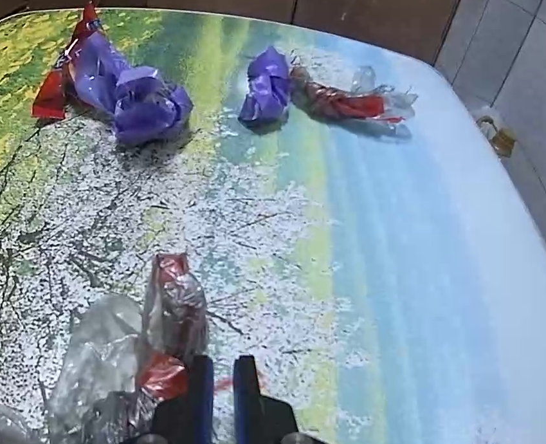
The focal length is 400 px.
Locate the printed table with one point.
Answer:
(422, 280)

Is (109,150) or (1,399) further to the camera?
(109,150)

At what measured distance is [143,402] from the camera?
4.64 inches

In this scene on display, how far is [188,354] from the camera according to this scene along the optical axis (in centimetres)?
13.5

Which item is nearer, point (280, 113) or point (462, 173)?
point (280, 113)

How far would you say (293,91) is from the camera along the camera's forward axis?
0.999ft

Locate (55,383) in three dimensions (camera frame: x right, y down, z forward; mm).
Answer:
(-85, 63, 129)

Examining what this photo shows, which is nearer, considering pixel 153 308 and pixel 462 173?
pixel 153 308

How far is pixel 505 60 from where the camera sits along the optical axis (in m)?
0.87

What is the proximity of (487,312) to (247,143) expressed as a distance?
0.614 ft

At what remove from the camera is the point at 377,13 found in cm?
102.0

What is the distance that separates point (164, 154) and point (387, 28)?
3.466 feet

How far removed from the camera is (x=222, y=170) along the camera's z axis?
0.24 meters

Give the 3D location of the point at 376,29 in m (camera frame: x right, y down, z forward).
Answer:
(0.320, -0.574, 1.056)

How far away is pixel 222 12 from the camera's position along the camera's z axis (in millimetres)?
1073

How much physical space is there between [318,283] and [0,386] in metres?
0.15

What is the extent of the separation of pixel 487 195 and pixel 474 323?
0.14 m

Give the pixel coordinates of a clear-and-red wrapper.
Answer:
(126, 364)

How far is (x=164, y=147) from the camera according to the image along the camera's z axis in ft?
0.80
